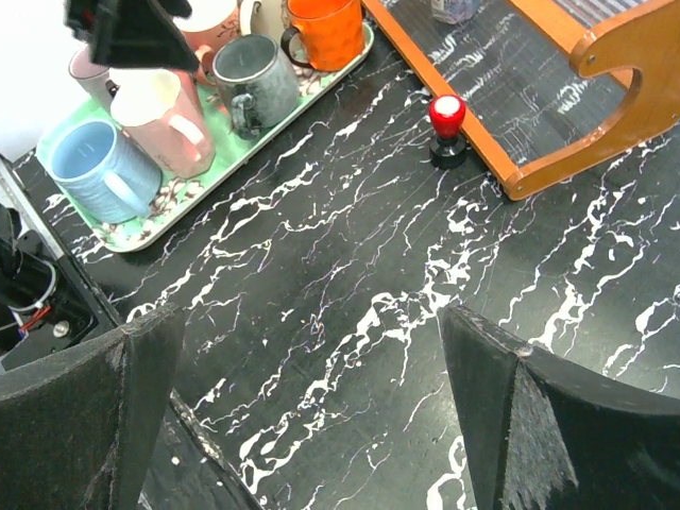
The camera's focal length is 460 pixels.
Which is the more faraway one, the surface at (185, 296) or the surface at (262, 426)? surface at (185, 296)
Does the surface at (338, 256) lie farther from the camera than the surface at (88, 224)? Answer yes or no. No.
Along the viewing direction, how far away is the surface at (251, 378), in cm? Roughly is fine. Leave out the unit. 44
Does the surface at (79, 221) lie beyond 80 cm of the camera? Answer yes or no. No.
More than 27 cm between the camera and the surface at (138, 126)? Answer yes or no. Yes.
how far is the surface at (262, 426) from the surface at (185, 296) in real life
In cm, please. Roughly is fine. Leave out the unit. 17
